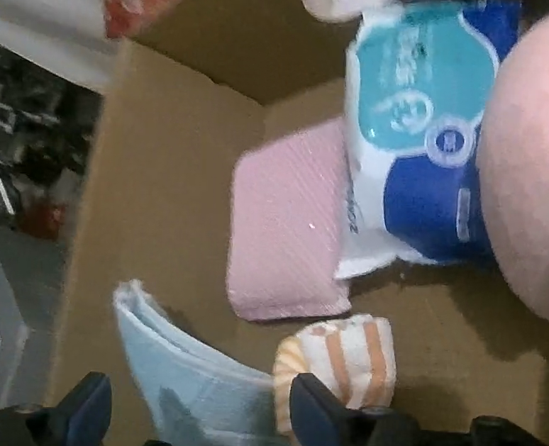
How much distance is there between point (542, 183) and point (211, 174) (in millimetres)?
226

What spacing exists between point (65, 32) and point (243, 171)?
118.8 centimetres

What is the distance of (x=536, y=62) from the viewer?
0.440 feet

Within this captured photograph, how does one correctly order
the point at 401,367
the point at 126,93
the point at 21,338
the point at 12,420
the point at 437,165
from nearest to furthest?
the point at 12,420 < the point at 437,165 < the point at 401,367 < the point at 126,93 < the point at 21,338

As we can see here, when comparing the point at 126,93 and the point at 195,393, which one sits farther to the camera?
the point at 126,93

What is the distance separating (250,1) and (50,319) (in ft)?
2.509

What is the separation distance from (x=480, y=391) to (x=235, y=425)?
0.107 metres

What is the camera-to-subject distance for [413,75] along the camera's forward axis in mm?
218

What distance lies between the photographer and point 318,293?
0.250 m

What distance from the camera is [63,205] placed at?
71.39 inches

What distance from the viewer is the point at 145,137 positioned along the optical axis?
29.6 cm

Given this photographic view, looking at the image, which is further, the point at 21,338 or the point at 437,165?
the point at 21,338

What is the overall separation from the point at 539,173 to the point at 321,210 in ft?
0.481

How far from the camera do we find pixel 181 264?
0.990ft

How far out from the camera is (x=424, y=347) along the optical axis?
23.6 cm

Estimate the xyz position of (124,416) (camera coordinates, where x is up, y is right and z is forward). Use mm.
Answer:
(-102, -77, 260)

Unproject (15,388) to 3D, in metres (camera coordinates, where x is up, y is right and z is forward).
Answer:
(-0.277, -0.430, 0.790)

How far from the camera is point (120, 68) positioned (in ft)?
0.974

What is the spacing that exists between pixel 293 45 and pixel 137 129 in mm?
99

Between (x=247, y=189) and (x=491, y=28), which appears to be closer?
(x=491, y=28)

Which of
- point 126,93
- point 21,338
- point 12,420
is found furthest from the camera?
point 21,338

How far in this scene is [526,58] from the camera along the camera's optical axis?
13.9 cm

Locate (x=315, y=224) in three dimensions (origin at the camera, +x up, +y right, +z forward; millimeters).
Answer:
(-1, 20, 266)
